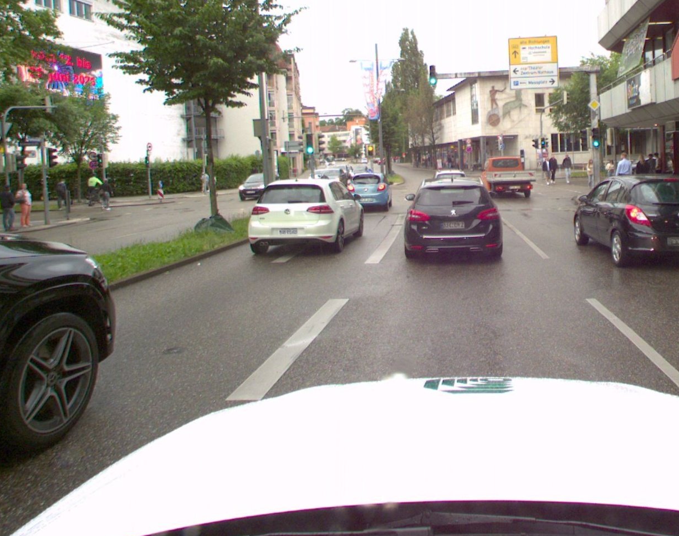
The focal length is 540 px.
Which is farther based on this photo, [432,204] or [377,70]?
[377,70]

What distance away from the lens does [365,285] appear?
7668 millimetres

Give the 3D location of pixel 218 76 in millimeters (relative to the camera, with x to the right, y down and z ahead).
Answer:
(-2678, -4281, 12492)

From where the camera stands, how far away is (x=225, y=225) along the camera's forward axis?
1383 centimetres

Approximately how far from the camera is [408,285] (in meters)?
9.03

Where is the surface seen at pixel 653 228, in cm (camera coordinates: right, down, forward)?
(461, -50, 721)

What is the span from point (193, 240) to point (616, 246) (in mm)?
8945

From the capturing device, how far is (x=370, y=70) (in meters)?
43.7

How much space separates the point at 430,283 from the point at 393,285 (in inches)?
20.7

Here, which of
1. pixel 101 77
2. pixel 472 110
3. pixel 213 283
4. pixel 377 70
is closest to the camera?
pixel 213 283

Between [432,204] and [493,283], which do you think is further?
[432,204]

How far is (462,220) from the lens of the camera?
874 centimetres

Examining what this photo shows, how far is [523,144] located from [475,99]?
679 centimetres

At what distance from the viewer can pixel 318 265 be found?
405 inches

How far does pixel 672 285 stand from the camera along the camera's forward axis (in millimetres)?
7120

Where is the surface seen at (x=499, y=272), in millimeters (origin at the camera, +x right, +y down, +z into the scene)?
(2443, 104, 8066)

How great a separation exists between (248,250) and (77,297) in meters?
7.98

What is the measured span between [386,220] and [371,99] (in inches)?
1171

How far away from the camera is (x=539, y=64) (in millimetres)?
20455

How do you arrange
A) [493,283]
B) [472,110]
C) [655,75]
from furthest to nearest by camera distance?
1. [472,110]
2. [655,75]
3. [493,283]

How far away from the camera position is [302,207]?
34.4 ft

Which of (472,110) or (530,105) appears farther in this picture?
(472,110)

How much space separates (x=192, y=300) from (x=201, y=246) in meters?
4.17
